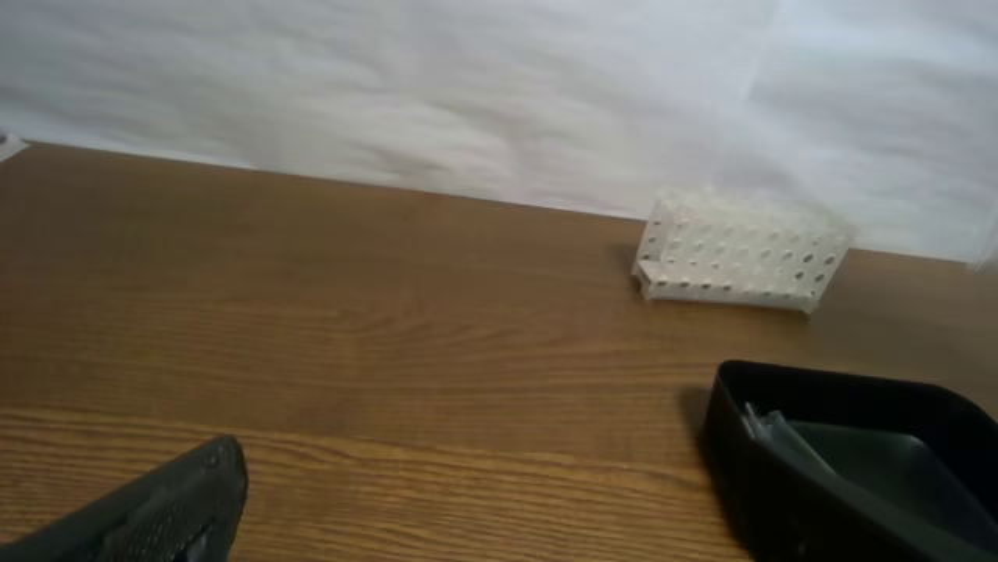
Query: Is the perforated white rack at (739, 252) inside 87 cm of the manipulator's finger tips? Format: JSON
Result: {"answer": true}
